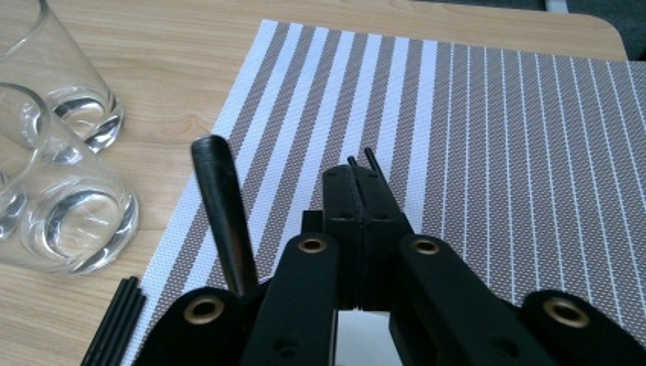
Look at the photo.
**Question:** What's the distance to the point at x=206, y=173 from the camera position, in mm? Format: JSON
**Answer:** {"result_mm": 81}

**Question:** Say which is more distant from the camera: the point at x=476, y=75 or the point at x=153, y=279. Format: JSON
**Answer:** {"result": "point at x=476, y=75"}

**Question:** depth from camera for the point at x=121, y=279
(in mm) Format: JSON
**Answer:** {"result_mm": 185}

**Question:** Does the point at x=162, y=281 fall at a range of less than 80 mm from the camera? Format: JSON
**Answer:** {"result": false}

**Question:** depth from camera for the point at x=291, y=217
(in mm) Format: JSON
**Answer:** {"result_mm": 201}

